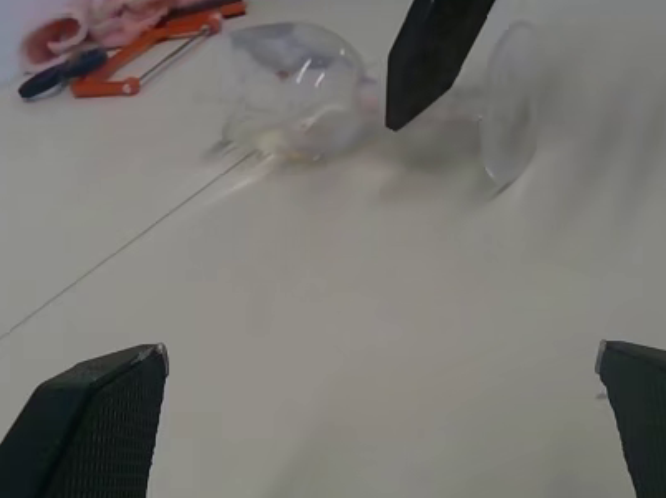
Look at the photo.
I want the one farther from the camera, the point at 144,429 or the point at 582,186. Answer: The point at 582,186.
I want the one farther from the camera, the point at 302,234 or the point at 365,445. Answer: The point at 302,234.
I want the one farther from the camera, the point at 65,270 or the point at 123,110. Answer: The point at 123,110.
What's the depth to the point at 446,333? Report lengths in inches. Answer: 8.5 in.
